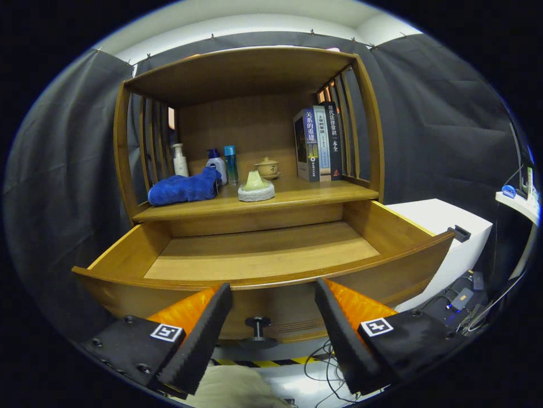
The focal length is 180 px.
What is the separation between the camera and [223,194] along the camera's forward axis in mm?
462

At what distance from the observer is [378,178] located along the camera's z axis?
0.336m

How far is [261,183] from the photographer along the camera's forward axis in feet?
1.248

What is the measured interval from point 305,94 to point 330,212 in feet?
1.677

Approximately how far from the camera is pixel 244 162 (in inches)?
25.86

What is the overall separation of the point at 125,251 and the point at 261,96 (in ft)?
2.278

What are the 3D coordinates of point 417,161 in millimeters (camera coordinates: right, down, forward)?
(961, -322, 875)

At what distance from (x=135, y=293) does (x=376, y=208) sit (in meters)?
0.419

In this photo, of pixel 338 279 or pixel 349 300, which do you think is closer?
pixel 349 300

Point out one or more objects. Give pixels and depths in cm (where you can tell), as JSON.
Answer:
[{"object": "wooden hood", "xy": [243, 70], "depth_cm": 33.3}, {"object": "slim blue bottle", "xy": [231, 165], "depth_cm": 59.2}, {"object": "white pump bottle", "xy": [179, 159], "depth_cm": 55.3}, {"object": "crumpled blue cloth", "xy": [184, 187], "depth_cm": 39.8}, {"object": "white box", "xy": [445, 222]}, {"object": "small lidded ceramic cup", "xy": [267, 168], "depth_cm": 58.9}]

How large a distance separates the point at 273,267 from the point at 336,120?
468 millimetres

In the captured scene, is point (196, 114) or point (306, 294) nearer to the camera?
point (306, 294)

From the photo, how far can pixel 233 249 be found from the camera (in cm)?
40.3

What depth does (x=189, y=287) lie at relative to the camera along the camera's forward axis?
0.441 feet

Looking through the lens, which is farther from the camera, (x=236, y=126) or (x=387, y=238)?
(x=236, y=126)

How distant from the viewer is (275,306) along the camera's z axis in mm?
144

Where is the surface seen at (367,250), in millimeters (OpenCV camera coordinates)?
(204, 111, 335)

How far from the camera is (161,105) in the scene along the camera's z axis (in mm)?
433
